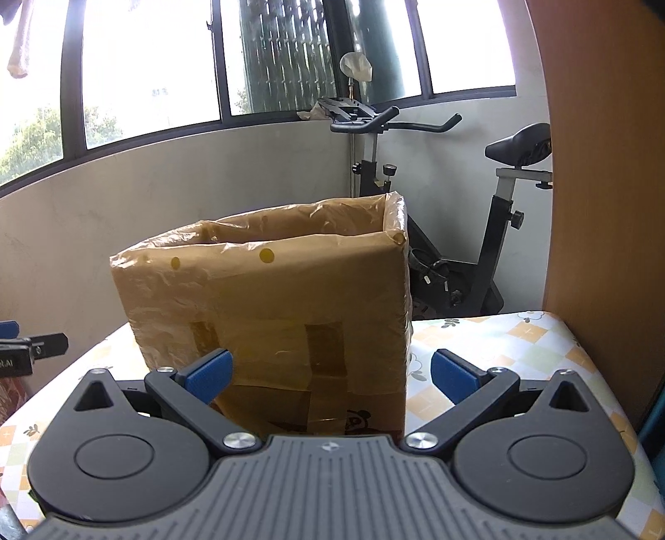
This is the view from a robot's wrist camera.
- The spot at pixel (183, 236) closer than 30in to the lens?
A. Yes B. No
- A
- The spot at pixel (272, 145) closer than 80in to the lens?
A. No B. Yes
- B
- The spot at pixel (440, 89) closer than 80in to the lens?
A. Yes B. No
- A
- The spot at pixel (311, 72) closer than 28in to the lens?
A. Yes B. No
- B
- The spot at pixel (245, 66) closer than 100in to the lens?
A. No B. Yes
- B
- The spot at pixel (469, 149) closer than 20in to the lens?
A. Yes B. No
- B
